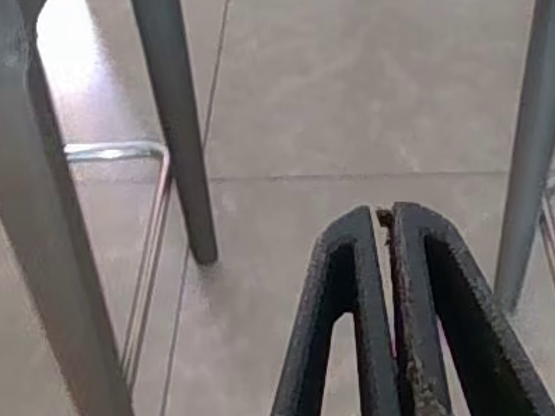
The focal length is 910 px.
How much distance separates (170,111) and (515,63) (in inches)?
27.79

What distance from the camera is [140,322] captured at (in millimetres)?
1066

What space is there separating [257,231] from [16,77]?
72.3cm

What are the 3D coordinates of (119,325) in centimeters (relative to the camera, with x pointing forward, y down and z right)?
(108.0, 14.2, -18.6)

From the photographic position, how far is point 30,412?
3.230ft

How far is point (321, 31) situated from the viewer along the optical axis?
5.134 ft

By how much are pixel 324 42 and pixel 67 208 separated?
3.433ft

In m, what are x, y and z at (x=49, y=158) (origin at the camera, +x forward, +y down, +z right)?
(0.525, -0.027, -0.129)

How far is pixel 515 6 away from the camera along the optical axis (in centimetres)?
158.9

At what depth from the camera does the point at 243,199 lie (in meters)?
1.24

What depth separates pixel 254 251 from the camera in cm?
116.3

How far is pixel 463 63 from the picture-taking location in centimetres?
146.5

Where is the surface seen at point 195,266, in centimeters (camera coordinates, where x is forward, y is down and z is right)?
(114.6, 7.6, -10.1)

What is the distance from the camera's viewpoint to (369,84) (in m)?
1.44

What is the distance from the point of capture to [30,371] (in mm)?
1031
